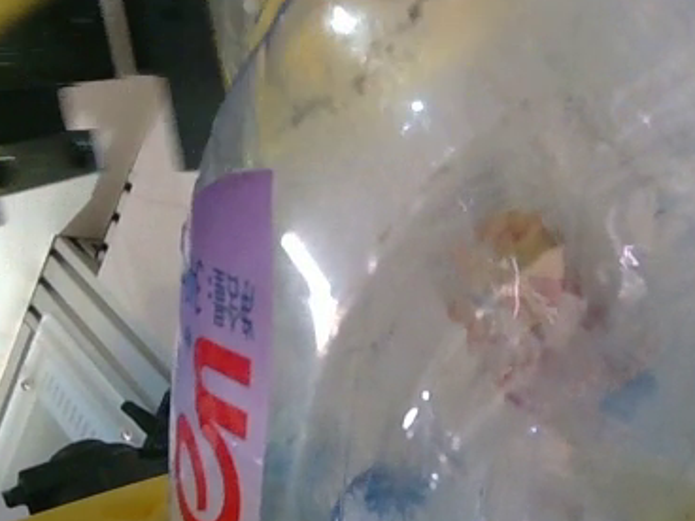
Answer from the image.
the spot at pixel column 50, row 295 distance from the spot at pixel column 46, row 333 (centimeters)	3.4
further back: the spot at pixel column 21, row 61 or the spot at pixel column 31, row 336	spot at pixel column 31, row 336
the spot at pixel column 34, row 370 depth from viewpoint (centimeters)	69.0
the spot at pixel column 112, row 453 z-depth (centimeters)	42.3
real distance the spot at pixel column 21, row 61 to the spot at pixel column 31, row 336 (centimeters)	62.2
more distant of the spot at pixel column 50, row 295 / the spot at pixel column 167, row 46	spot at pixel column 50, row 295
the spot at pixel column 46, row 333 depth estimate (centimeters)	68.3
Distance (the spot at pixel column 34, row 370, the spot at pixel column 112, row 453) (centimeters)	30.7
